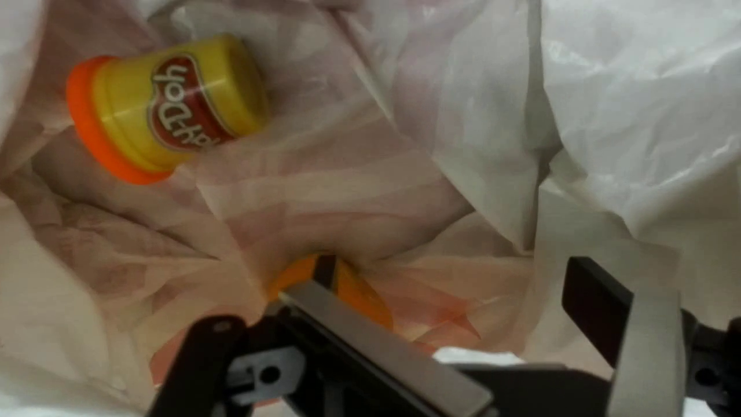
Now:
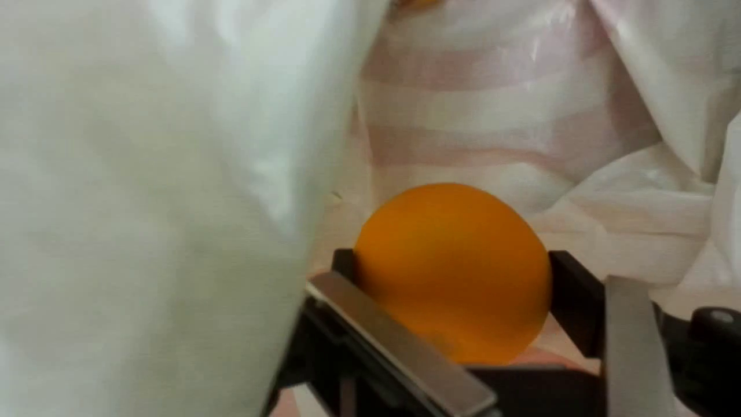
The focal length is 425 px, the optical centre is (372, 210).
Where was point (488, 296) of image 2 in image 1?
out of view
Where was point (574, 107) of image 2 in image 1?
[413, 181]
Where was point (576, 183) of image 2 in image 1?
[424, 232]
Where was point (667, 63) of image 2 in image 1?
[479, 173]
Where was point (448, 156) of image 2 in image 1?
[309, 221]
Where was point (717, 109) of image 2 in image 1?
[521, 197]
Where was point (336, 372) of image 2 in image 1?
on the gripper
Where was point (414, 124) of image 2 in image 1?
[269, 203]
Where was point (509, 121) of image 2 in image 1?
[358, 192]
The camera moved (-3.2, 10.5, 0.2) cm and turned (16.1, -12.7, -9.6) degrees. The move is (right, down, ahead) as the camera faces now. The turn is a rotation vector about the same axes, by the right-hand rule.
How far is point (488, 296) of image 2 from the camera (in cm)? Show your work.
Match in image 1: out of view, so can't triangulate
Depth by eye ≈ 13.4 cm
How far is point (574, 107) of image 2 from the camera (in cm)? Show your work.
Match in image 1: (413, 181)
Lens distortion: small
Without the rotation = (413, 181) rotated by (-16.1, 12.7, 9.6) degrees = (508, 320)
Shift in y = 320 − 107 = 213 px
Pixels from centre = 320 − 210 = 110 px
Depth = (focal length × move down − pixels from centre × move ahead) ÷ shift = (425 × 10.5 − 110 × 0.2) ÷ 213 = (4462.5 − 22) ÷ 213 = 4440.5 ÷ 213 = 20.8 cm
